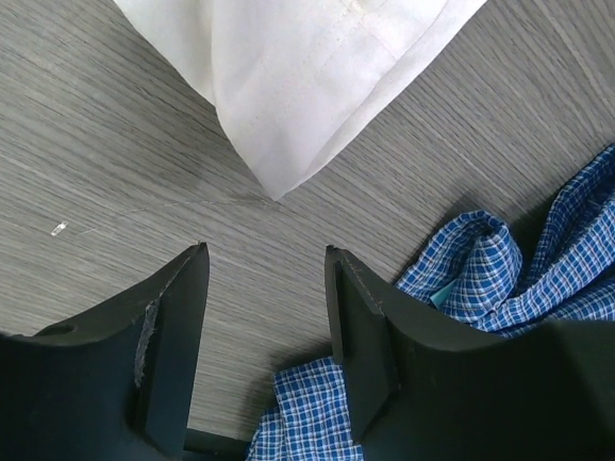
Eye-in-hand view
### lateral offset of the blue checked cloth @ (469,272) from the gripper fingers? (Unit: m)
Right: 0.097 meters.

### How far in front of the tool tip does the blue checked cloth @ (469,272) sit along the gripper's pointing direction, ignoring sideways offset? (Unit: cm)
2.3 centimeters.

